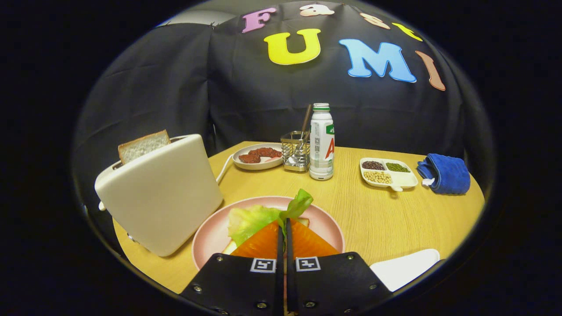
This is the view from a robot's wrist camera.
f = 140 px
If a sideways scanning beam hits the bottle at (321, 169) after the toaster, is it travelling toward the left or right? Right
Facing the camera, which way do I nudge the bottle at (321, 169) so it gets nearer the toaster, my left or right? Right
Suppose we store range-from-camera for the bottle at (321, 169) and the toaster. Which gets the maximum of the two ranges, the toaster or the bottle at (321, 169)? The bottle
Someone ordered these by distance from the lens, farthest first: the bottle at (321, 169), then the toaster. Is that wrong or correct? Correct
